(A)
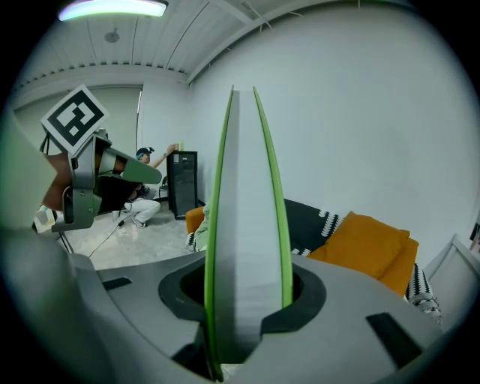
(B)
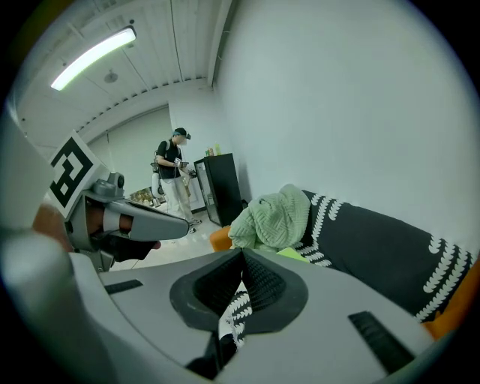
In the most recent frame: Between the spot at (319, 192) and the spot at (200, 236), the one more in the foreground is the spot at (319, 192).
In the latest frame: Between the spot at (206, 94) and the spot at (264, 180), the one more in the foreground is the spot at (264, 180).
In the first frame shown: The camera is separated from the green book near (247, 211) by 0.074m.
